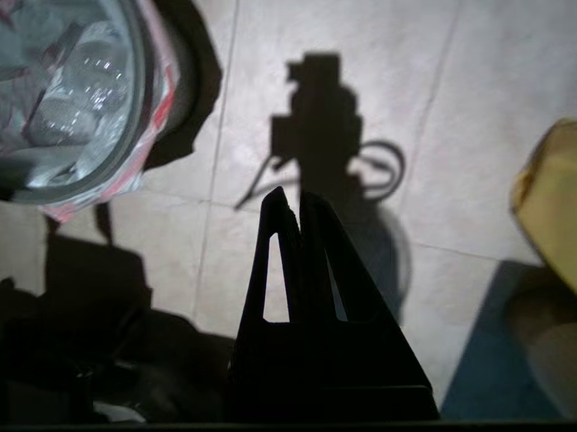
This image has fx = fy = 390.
1. How far from the camera would you say the point at (109, 122) is?
approx. 14.7 inches
2. In this picture, how far from the camera is the point at (419, 140)?
approx. 23.6 inches
3. Find the real distance, not the image one, between the point at (430, 87) and the point at (171, 175).
approx. 16.7 inches
4. Does the point at (77, 119) sit beyond the 20 inches mark from the camera? True or false?
false
5. Work out how far the point at (16, 141) is from the camera's viewpoint.
approx. 15.4 inches
